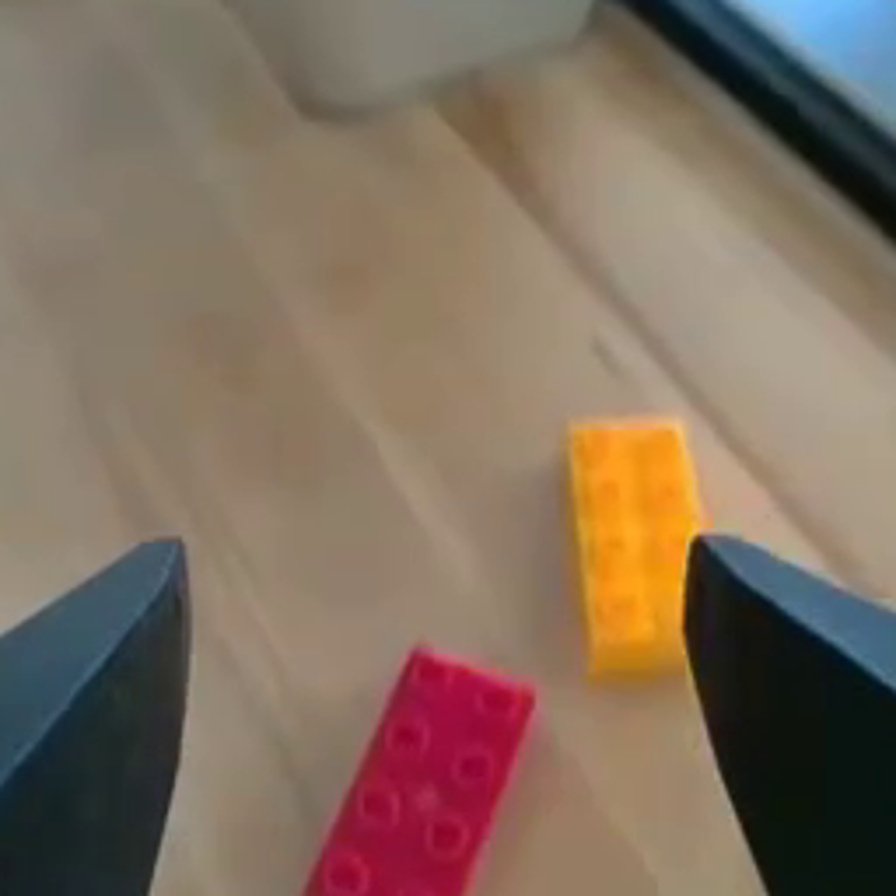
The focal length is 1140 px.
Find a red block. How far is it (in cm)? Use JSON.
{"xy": [425, 796], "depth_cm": 24.7}
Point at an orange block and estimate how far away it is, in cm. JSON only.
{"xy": [628, 547], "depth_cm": 28.0}
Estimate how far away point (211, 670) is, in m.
0.285
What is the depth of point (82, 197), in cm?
38.9
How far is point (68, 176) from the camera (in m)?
0.395
